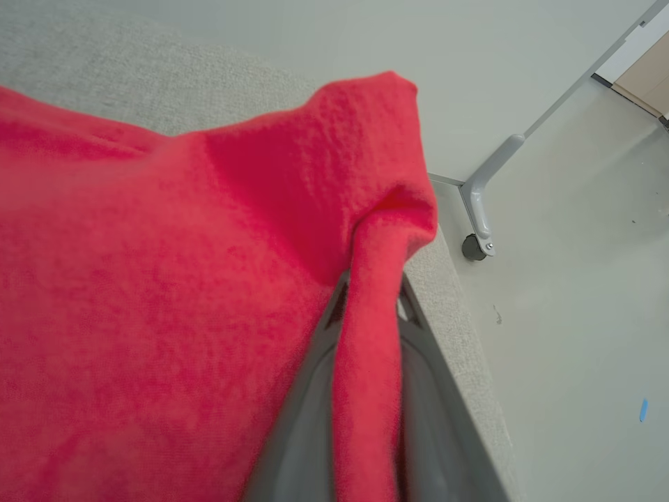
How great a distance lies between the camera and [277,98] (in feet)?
0.74

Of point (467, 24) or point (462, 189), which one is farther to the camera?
point (462, 189)

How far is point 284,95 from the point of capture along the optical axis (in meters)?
0.23

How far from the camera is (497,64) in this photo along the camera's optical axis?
0.54 m

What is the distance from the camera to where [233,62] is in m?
0.23

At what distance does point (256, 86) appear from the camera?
22.3cm

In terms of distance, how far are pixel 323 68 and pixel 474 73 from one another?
9.97 inches

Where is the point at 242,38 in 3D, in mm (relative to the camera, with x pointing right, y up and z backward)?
(-129, 300, -487)

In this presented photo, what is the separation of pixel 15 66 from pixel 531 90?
2.274 ft

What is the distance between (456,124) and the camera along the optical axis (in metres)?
0.64

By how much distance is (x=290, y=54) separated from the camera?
1.678 feet

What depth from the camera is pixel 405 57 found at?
52.5cm

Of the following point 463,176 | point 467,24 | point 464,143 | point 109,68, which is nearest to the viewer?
point 109,68

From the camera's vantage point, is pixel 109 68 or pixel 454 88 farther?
pixel 454 88

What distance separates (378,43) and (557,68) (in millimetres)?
322

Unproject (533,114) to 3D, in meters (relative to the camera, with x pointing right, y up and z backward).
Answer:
(0.388, 0.266, -0.638)

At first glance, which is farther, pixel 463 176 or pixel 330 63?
pixel 463 176

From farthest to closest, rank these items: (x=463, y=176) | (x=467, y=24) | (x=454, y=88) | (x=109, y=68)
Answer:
1. (x=463, y=176)
2. (x=454, y=88)
3. (x=467, y=24)
4. (x=109, y=68)

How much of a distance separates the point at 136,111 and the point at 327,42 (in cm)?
41.6

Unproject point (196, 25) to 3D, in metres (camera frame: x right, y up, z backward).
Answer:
(-0.185, 0.304, -0.467)

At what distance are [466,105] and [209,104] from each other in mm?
549

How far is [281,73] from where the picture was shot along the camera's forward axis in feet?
0.81

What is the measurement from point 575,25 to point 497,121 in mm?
191
